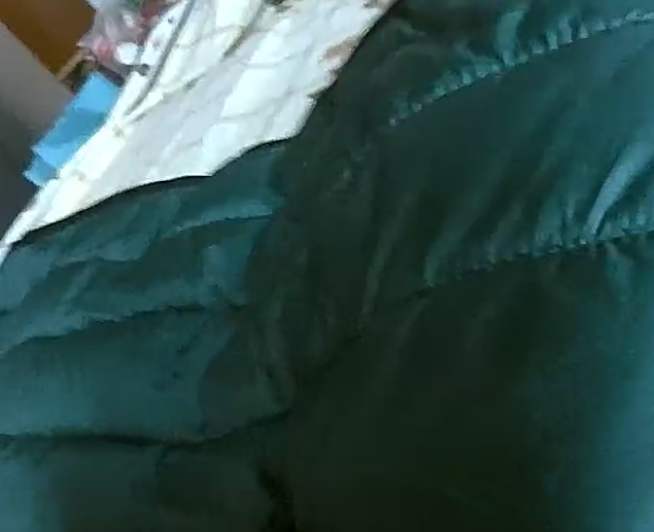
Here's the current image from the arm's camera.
3D dist the point at (80, 515) to the point at (202, 514) (cm): 5.8
range to the point at (6, 140) (cm): 181.8
depth offset the point at (214, 259) relative to the point at (282, 353) (cm): 5.0
viewer distance to the point at (458, 478) (cm): 7.5
shallower of the point at (202, 514) and the point at (80, 515): point at (202, 514)
the point at (20, 310) camera range (cm): 26.6
